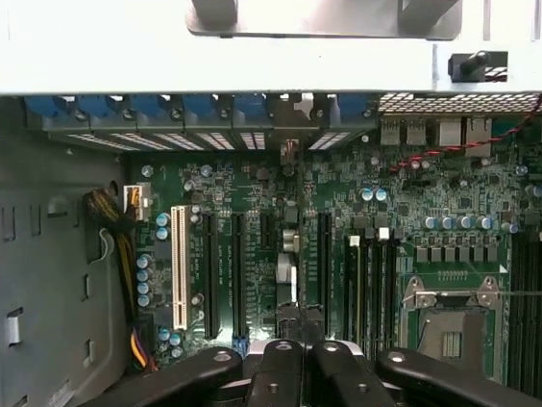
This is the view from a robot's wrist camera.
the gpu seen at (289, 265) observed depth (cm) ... 24.8
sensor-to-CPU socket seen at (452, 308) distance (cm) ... 26.9
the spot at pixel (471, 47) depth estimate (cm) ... 11.9
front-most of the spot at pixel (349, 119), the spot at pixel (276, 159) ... spot at pixel (349, 119)
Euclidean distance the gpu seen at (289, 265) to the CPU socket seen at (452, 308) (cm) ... 12.5
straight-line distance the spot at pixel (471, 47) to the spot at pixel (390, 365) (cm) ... 10.0
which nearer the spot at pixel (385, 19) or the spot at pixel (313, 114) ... spot at pixel (313, 114)
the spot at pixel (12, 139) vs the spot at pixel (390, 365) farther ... spot at pixel (12, 139)
